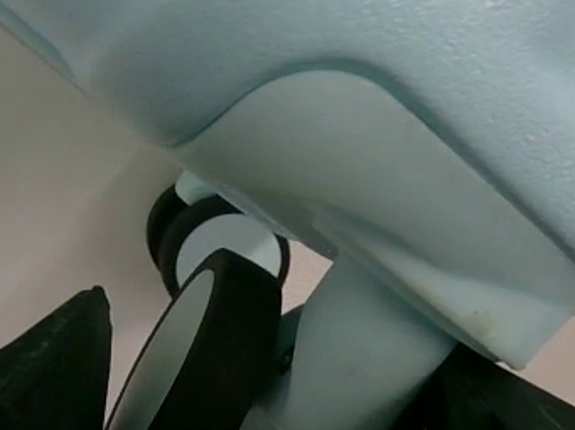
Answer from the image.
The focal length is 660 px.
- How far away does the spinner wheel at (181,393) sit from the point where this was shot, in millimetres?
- Roughly 108mm.
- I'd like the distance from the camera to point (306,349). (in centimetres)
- 11cm, roughly.
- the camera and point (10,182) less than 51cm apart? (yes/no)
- yes
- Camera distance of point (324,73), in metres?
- 0.07m or so.
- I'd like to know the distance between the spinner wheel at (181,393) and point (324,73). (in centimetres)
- roughly 6cm
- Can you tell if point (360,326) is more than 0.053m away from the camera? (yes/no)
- yes
